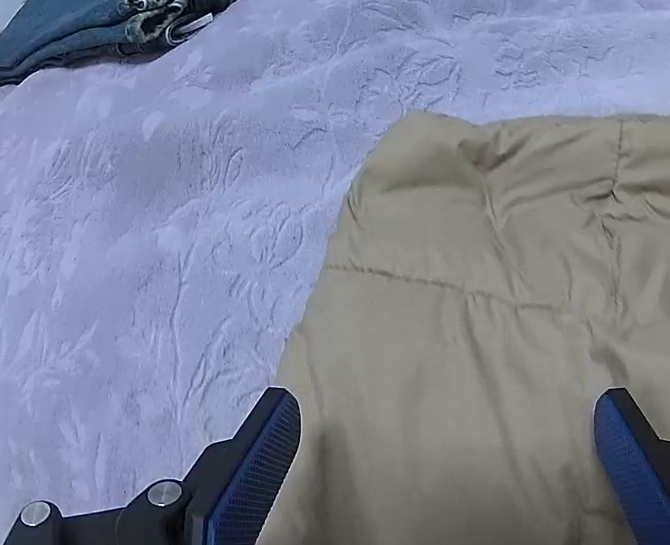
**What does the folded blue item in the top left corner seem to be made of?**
Denim

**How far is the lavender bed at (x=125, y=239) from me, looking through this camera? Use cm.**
26.2

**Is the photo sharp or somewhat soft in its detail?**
The image is somewhat soft, with fine detail slightly smeared.

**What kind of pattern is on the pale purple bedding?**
Embossed leaves and flowers

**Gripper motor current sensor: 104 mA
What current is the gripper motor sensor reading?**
104 mA

